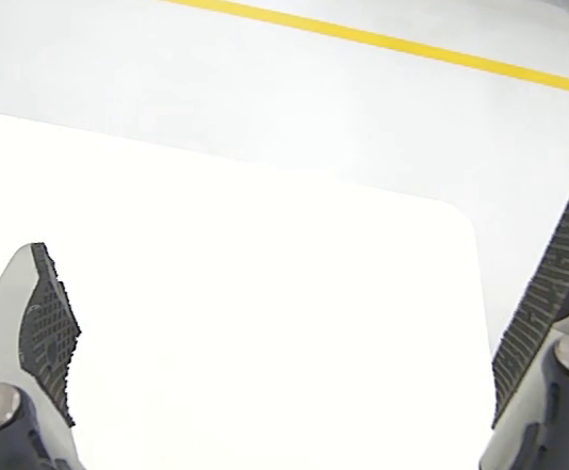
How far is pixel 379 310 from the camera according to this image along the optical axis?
0.371 meters

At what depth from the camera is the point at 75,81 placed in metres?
1.531

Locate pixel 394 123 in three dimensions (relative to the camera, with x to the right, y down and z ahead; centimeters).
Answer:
(32.1, -34.5, 157.2)

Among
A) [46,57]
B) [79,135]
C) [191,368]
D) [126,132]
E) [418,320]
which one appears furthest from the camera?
[46,57]

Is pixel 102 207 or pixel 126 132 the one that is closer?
pixel 102 207

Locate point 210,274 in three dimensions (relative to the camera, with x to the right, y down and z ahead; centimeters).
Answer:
(-5.9, 3.0, 37.7)

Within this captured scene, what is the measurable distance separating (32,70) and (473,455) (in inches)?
64.50

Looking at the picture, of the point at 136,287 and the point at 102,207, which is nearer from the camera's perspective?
the point at 136,287

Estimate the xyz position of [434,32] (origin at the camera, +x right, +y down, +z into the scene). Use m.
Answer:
(0.568, -0.801, 1.967)

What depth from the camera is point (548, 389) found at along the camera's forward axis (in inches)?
3.12

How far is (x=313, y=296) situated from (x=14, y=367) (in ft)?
0.949

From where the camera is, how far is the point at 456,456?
30.9 centimetres

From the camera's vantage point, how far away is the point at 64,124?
1.404 meters

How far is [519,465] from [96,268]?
344 mm

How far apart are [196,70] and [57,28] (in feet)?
1.649

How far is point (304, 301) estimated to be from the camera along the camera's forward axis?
1.217 feet

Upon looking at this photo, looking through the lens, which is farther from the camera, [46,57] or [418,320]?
[46,57]

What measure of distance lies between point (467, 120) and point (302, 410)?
1499 millimetres

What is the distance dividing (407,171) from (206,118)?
1.952 feet

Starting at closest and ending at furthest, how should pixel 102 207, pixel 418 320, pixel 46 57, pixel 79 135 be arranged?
pixel 418 320 < pixel 102 207 < pixel 79 135 < pixel 46 57

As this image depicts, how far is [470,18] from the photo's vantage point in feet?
6.845

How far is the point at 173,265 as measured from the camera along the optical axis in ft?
1.244

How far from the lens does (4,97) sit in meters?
1.458
